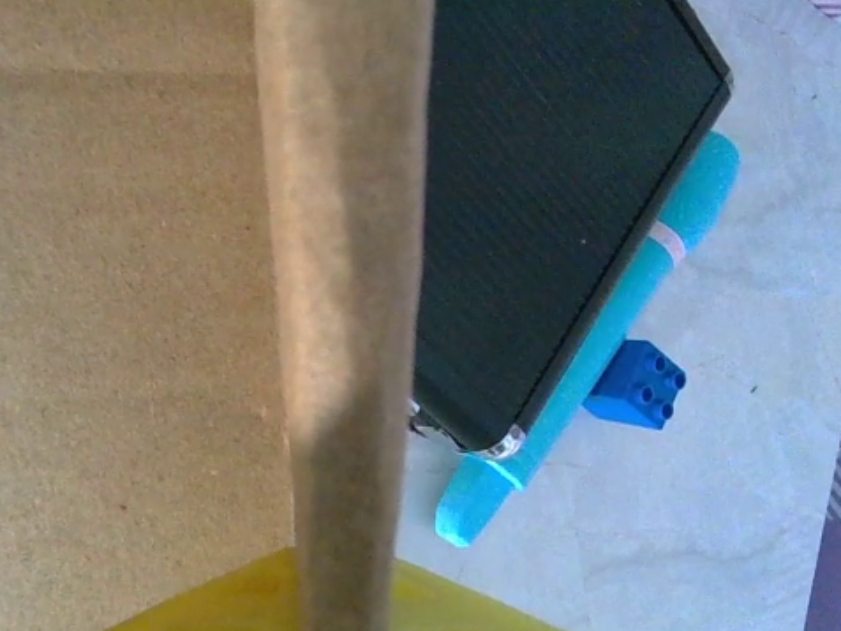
Input: Before I do anything, I need to know how wide the blue brick is. A rough figure will do. Tell me briefly.
Output: Just about 4 centimeters.
